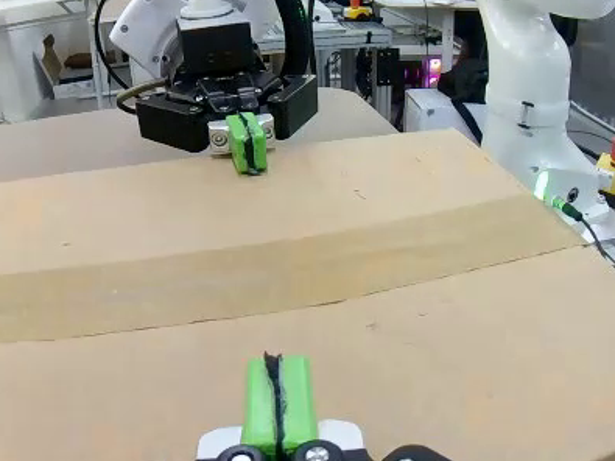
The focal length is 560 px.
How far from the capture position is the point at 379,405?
16.9 centimetres

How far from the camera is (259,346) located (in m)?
0.193

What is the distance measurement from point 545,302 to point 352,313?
7.8cm

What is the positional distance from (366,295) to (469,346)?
0.046 metres

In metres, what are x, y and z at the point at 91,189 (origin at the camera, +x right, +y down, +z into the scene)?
(-0.120, -0.023, 0.297)

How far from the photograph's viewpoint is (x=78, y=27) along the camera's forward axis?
4.335 meters

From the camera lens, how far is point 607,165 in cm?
79.7

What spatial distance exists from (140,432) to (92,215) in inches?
5.73

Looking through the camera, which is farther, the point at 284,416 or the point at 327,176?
the point at 327,176

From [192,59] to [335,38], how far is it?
178.8cm

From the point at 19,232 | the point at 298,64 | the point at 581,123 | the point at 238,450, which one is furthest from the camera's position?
the point at 581,123

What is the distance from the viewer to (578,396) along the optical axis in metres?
0.166

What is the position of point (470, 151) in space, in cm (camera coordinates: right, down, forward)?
(9.9, -4.7, 32.9)

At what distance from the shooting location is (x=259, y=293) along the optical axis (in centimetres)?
21.8

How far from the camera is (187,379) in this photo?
0.178m

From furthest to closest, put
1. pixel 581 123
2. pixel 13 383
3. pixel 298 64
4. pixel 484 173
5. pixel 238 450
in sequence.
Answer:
pixel 581 123 → pixel 298 64 → pixel 484 173 → pixel 13 383 → pixel 238 450

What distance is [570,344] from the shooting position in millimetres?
188

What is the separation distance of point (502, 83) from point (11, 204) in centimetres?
57.9

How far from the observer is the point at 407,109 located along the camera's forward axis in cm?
220.3

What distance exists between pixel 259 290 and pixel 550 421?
11.9cm

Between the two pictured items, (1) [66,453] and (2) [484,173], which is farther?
(2) [484,173]

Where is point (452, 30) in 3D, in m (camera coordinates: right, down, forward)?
(0.633, -0.845, 2.262)

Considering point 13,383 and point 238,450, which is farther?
point 13,383
